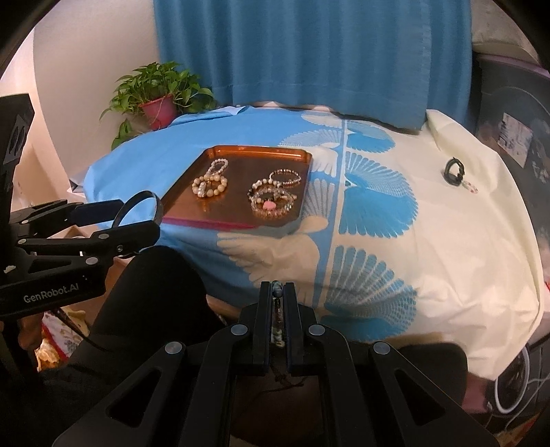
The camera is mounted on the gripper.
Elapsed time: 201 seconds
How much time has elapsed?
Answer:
201 seconds have elapsed.
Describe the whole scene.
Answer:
A table is covered with a blue and cream patterned cloth, and a brown tray holding beaded jewelry sits on it. A leafy plant in a reddish pot stands near the back left, with a blue curtain behind. Black gripper or stand parts fill the left side and the bottom of the view.
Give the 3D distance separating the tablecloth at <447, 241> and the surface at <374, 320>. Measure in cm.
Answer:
~18 cm
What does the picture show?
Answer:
Black mechanical equipment is in front of a cloth-covered table with a tray of beaded jewelry and a potted plant.
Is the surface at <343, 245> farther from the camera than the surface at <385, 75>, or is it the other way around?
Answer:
the surface at <385, 75>
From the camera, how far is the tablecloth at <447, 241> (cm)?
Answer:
~26 cm
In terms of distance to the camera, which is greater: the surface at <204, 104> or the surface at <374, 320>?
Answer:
the surface at <204, 104>
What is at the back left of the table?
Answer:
A potted green plant
